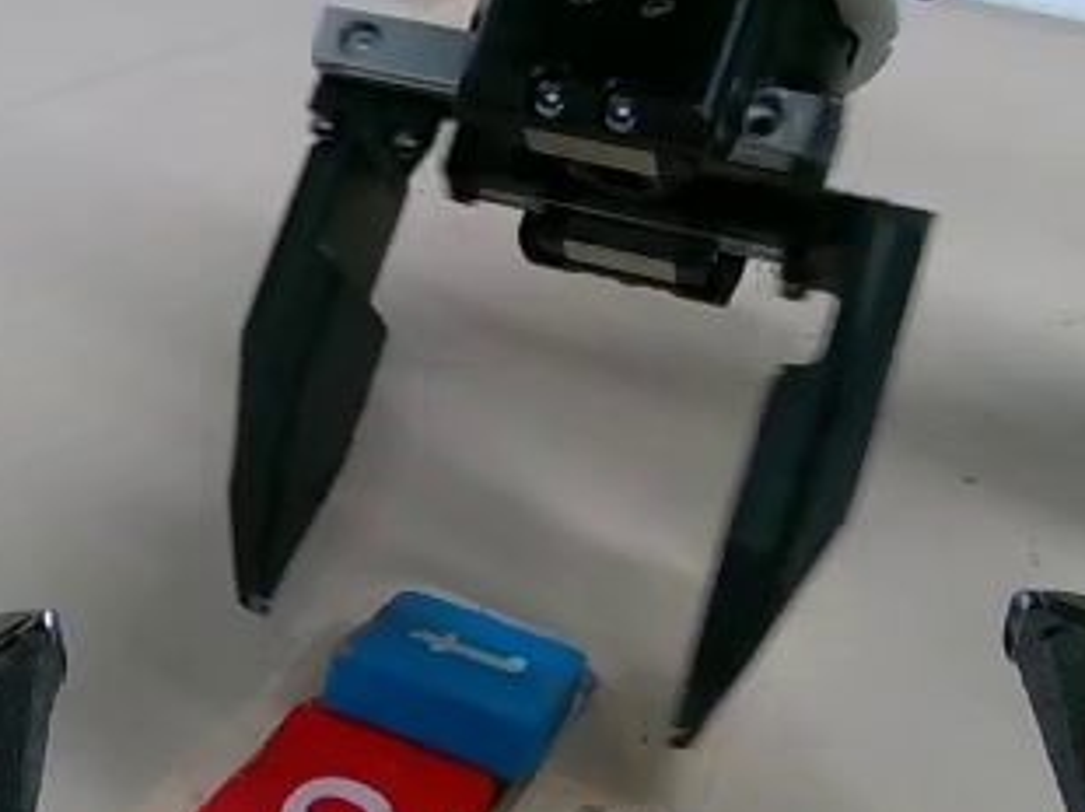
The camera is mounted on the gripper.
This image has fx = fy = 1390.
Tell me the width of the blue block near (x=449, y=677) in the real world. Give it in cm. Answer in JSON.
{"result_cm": 3.1}
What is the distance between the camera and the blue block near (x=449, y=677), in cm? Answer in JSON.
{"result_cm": 19.1}
